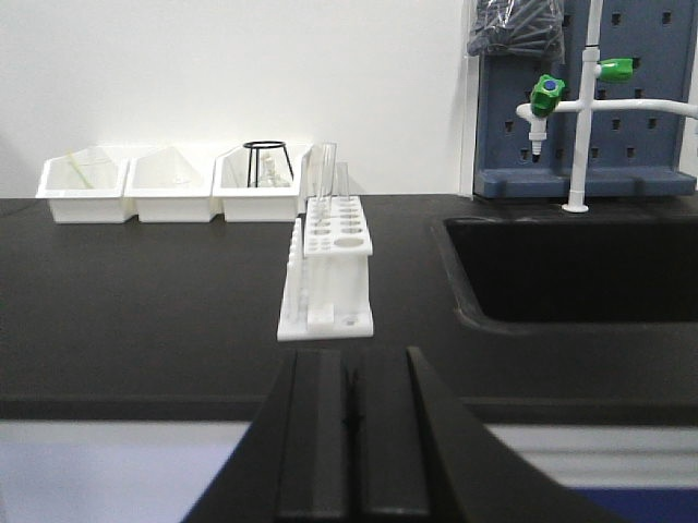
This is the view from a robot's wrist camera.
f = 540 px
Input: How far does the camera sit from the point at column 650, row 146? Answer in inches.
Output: 42.9 in
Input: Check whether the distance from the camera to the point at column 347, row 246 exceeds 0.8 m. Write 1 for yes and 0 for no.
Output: 0
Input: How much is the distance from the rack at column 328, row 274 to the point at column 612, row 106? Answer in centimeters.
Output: 65.4 cm
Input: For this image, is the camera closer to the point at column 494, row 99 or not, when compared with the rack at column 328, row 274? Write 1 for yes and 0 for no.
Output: 0
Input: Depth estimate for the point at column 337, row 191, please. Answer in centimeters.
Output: 115.8 cm
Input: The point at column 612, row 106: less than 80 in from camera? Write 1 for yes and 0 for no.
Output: 1
